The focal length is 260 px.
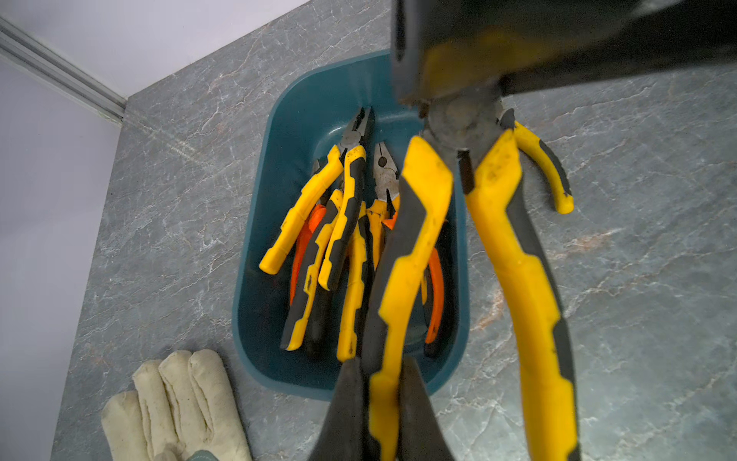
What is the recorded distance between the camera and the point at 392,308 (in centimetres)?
7.0

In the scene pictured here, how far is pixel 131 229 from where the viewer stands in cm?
36.0

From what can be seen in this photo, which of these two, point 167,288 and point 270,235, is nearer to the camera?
point 270,235

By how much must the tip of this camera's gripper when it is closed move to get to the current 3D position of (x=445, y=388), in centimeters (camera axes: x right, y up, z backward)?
(5.5, -6.2, -9.8)

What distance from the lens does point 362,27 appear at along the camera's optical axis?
33.0cm

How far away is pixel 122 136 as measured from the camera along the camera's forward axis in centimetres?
43.9

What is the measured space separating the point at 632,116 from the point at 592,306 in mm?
145

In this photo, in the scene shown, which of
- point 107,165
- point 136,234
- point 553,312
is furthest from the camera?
point 107,165

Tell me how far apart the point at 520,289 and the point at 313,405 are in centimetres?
21.6

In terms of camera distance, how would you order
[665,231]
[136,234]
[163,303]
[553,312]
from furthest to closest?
[136,234] > [163,303] > [665,231] > [553,312]

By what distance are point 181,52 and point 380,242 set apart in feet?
1.587

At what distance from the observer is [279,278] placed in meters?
0.227

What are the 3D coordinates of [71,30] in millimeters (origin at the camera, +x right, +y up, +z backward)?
(-456, 279, -393)

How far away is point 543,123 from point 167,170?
0.467 metres

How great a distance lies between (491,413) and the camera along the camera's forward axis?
7.11 inches

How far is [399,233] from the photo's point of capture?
0.235ft

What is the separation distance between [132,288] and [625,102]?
546 mm

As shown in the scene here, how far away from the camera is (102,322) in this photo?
32.5 centimetres

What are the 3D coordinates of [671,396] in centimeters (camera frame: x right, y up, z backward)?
(18.1, -9.6, -15.6)

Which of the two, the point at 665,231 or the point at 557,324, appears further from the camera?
the point at 665,231

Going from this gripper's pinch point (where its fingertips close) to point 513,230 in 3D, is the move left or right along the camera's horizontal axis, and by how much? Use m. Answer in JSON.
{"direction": "right", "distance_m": 0.036}

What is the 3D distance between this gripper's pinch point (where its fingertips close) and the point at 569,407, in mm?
59

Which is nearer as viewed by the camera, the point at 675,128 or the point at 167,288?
the point at 675,128

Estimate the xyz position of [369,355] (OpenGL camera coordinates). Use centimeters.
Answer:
(-0.1, -3.3, -7.0)

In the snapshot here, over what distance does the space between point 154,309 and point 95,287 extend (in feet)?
0.415

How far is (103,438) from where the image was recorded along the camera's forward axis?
10.85 inches

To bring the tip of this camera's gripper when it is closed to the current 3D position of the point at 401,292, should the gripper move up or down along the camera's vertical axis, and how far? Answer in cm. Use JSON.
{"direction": "up", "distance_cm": 3.4}
